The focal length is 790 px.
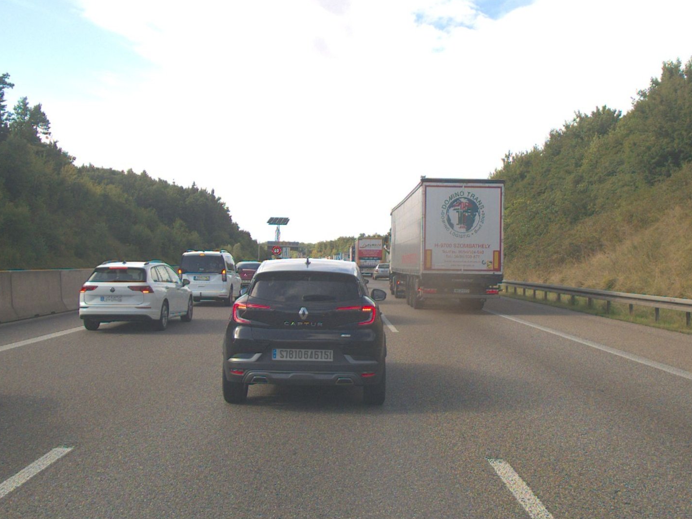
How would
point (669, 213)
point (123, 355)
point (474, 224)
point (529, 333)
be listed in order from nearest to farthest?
point (123, 355), point (529, 333), point (474, 224), point (669, 213)

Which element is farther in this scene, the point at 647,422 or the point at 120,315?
the point at 120,315

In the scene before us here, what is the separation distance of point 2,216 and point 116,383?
71700 mm

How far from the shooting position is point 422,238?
79.2 ft

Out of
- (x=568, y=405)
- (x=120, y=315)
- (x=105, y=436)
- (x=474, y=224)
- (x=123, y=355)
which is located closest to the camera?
(x=105, y=436)

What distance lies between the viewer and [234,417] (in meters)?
7.88

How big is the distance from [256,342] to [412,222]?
19.8 metres

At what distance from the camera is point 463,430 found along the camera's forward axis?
7.30 m

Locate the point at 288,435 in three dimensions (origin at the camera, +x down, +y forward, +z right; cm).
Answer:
(164, 771, -56)

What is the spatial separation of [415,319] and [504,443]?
14.9 m

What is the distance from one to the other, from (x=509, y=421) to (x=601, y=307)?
72.8 feet

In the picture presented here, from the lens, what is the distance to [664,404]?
896 cm

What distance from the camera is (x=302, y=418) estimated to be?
7.88 meters

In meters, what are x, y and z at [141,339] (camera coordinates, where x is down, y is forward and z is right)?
(1.51, 15.58, -4.04)

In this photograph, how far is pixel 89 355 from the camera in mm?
12842

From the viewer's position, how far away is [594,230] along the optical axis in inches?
1768

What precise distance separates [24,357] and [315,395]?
5902 millimetres

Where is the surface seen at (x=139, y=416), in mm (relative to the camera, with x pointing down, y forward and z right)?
(1496, 7895, -2067)

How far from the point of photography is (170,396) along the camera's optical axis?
352 inches

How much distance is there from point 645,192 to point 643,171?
21.9 ft

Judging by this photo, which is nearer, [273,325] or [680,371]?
[273,325]

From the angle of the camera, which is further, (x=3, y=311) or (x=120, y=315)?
(x=3, y=311)

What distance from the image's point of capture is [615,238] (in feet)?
139
